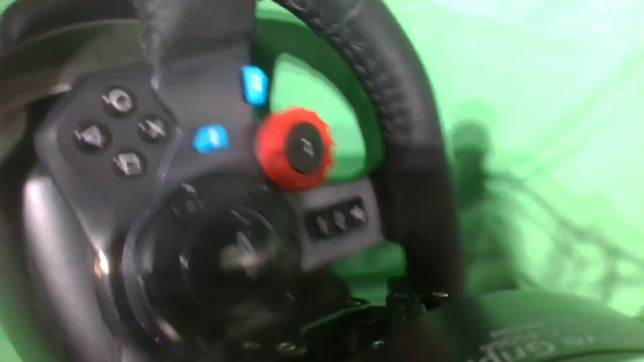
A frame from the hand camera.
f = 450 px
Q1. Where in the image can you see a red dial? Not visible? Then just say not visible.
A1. (293, 149)

